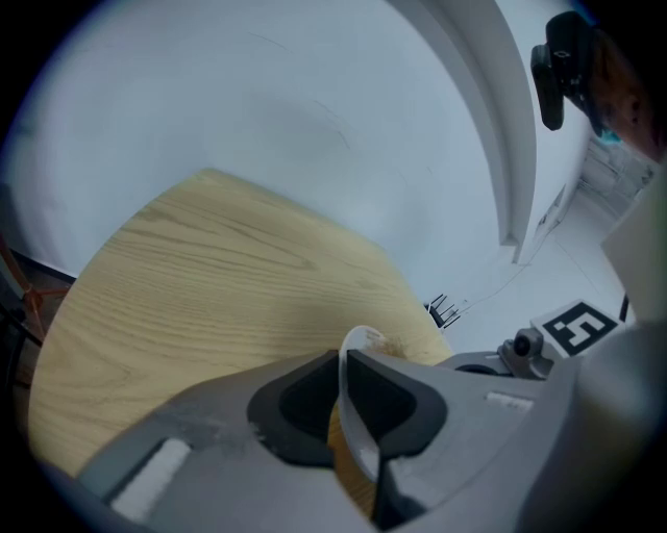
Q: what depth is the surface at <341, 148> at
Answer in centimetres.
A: 32 centimetres
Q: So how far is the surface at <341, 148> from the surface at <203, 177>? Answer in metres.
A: 0.30 metres
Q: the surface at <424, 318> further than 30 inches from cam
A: nope
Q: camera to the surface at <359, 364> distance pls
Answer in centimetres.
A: 9 centimetres
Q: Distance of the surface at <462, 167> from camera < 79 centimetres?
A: yep
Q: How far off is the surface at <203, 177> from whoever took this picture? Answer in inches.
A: 9 inches
